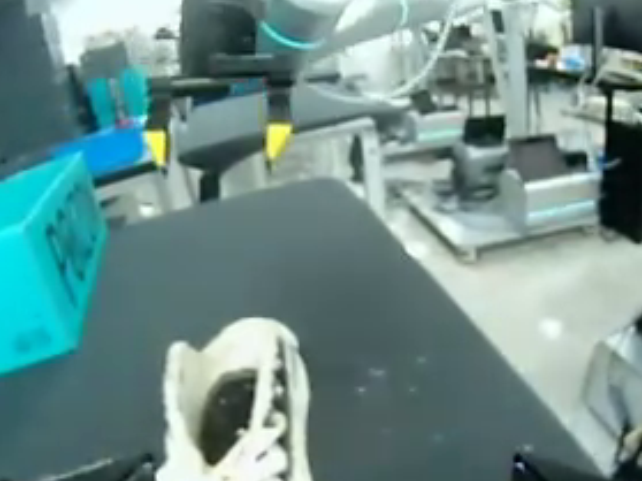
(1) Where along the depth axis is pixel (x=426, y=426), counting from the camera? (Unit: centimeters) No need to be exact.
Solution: 33 cm.
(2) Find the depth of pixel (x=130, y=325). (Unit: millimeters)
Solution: 522 mm or so.
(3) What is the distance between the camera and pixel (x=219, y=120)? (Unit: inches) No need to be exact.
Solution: Approximately 70 in.
